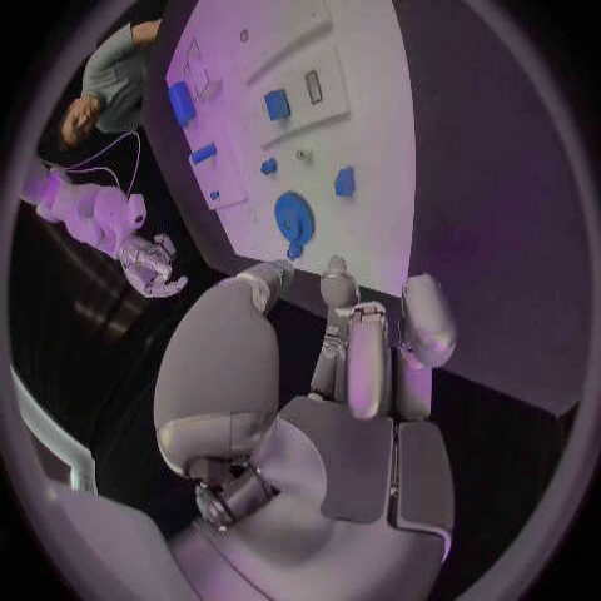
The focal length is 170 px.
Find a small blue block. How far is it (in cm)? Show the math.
Location: (344, 182)
Opposite edges: (345, 168), (345, 195)
Span in the image = 195 - 168 = 27 px
Physical span ≈ 2.1 cm
Depth = focal length · physical span / span in the image = 170 · 2.1 / 27 = 13.2 cm
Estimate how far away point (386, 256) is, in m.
0.174
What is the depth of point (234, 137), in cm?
18.0
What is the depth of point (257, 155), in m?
0.188
